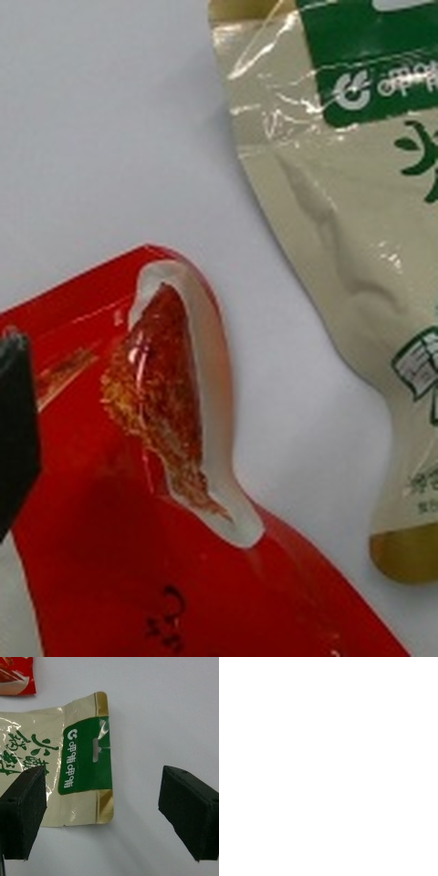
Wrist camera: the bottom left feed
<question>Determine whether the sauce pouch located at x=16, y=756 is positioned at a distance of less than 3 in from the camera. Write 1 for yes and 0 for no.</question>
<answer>0</answer>
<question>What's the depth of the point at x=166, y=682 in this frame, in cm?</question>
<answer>Its depth is about 26.3 cm.</answer>
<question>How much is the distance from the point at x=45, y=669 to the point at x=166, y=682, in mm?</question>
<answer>Around 158 mm, point to point.</answer>
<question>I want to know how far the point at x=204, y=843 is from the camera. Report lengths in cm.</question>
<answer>It's about 7.3 cm away.</answer>
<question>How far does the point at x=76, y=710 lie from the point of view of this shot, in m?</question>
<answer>I'd say 0.200 m.</answer>
